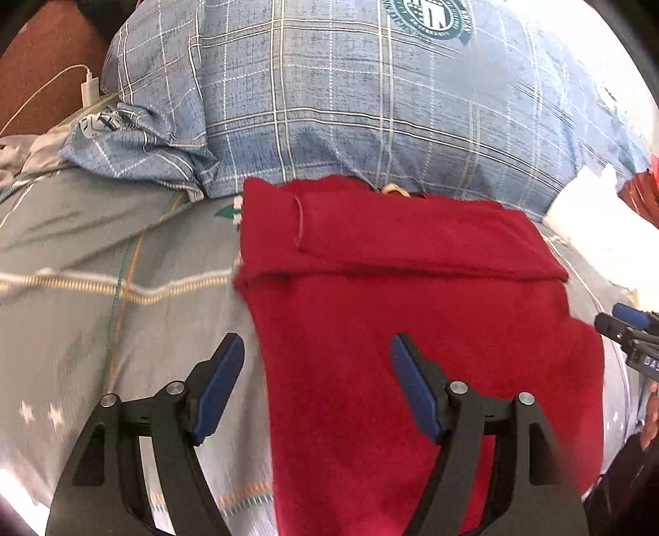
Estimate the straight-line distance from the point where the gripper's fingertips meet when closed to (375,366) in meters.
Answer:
0.05

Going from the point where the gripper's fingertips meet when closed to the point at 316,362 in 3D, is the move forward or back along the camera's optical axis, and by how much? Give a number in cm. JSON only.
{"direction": "forward", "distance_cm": 2.7}

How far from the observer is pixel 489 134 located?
285 millimetres

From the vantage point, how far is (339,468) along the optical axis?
113 millimetres

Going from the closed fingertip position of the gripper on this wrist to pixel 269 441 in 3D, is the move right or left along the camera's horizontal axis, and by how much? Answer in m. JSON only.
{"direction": "left", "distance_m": 0.028}

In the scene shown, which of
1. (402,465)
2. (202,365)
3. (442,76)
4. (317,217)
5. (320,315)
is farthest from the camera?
(442,76)

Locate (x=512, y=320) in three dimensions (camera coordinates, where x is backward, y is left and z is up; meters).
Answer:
(-0.175, -0.171, -0.045)

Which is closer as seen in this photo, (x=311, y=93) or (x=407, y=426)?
(x=407, y=426)

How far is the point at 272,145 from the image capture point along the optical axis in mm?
304

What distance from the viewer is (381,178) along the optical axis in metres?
0.34

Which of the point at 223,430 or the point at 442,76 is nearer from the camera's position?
the point at 223,430

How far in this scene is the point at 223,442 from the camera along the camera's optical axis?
11.9cm

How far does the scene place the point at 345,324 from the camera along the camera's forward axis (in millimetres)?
176

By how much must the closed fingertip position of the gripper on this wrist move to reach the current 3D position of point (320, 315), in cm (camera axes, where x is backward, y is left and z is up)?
(-5.0, -0.2, 0.2)

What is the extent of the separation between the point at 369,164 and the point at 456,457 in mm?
338

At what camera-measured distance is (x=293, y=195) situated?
24.8 cm

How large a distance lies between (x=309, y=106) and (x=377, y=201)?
0.497ft

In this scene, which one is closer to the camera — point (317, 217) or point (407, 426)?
point (407, 426)

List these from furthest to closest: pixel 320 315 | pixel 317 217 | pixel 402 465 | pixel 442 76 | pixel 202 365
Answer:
pixel 442 76, pixel 317 217, pixel 320 315, pixel 402 465, pixel 202 365

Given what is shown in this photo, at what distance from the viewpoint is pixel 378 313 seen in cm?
18.7

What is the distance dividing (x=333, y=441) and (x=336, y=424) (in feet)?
0.04

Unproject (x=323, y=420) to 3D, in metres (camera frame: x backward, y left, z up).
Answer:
(-0.132, -0.003, -0.089)

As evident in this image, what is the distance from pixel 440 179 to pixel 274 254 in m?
0.28

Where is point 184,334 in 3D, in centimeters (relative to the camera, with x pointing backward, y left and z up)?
(-18.3, 10.9, -5.3)

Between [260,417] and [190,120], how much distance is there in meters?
0.33

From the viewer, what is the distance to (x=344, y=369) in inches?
6.04

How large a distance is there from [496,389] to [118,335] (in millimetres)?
302
